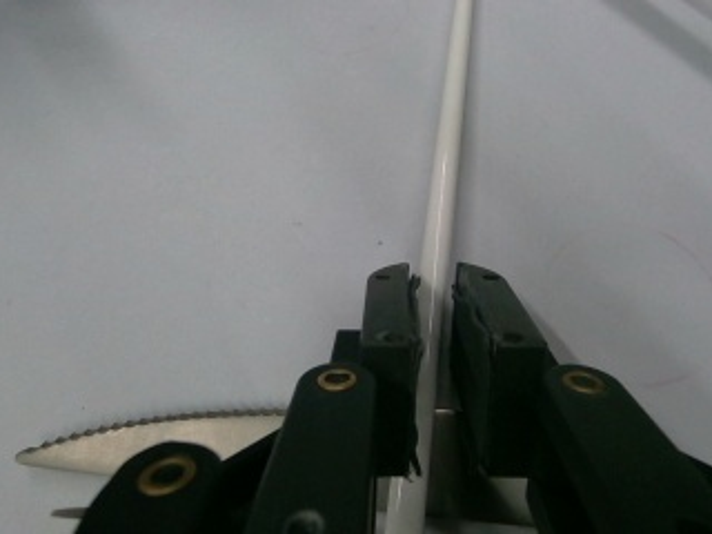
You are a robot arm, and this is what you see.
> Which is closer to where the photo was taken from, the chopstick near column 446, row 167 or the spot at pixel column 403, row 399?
The spot at pixel column 403, row 399
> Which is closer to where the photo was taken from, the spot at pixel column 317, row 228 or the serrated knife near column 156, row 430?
The serrated knife near column 156, row 430
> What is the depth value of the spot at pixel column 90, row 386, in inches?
4.7 in
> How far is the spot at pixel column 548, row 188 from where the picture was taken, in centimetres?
12.1 cm
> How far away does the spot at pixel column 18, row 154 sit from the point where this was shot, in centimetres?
15.1 cm
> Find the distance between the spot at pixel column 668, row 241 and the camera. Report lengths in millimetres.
112 mm
